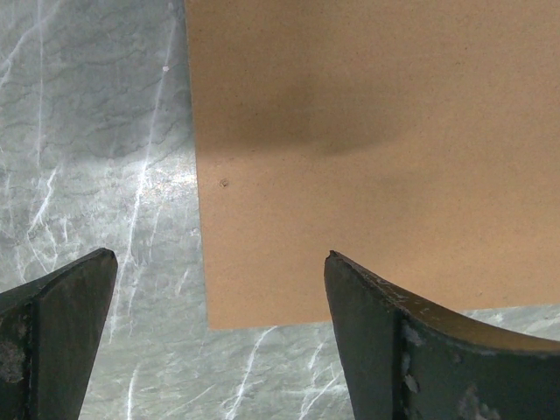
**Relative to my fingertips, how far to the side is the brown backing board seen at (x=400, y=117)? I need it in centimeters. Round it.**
9 cm to the right.

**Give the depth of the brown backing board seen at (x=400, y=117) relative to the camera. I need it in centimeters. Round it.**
19 cm.

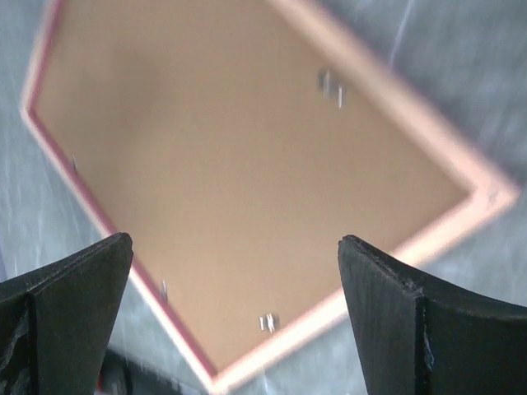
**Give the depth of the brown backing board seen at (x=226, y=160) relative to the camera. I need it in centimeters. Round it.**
32 cm.

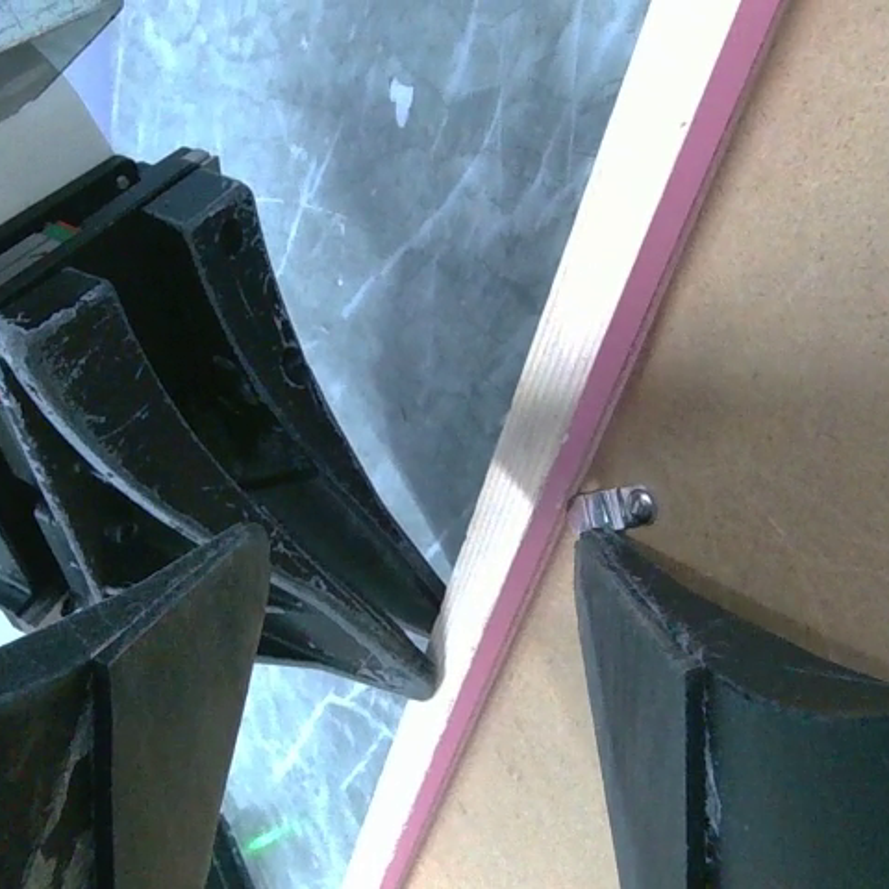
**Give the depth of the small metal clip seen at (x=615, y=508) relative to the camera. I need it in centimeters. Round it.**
15 cm.

